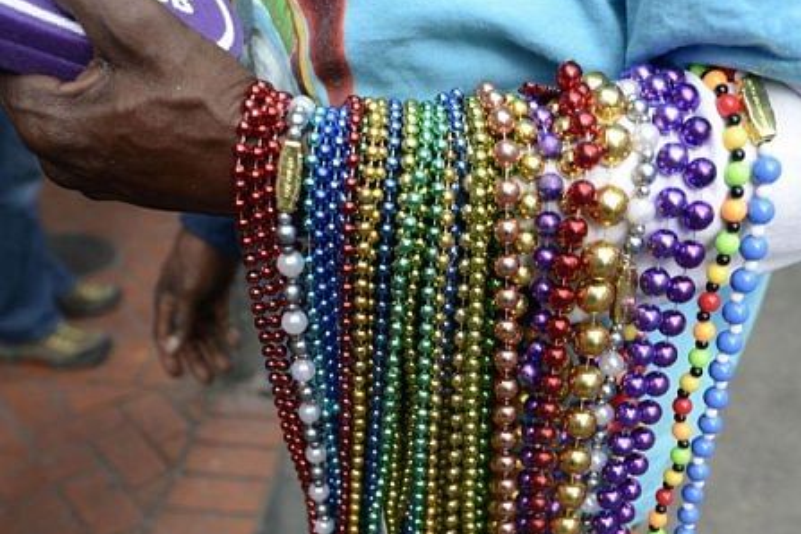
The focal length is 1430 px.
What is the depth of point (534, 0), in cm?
142.5
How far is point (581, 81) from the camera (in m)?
1.40
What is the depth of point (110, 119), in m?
1.38
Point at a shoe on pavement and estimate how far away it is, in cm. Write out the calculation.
Location: (90, 300)
Edges: (60, 305), (120, 292)
Apparent size = sqrt((120 - 60)^2 + (305 - 292)^2) = 61 px
Actual size ≈ 16.0 cm
Depth = focal length * actual size / apparent size = 1430 * 16.0 / 61 = 375.1 cm
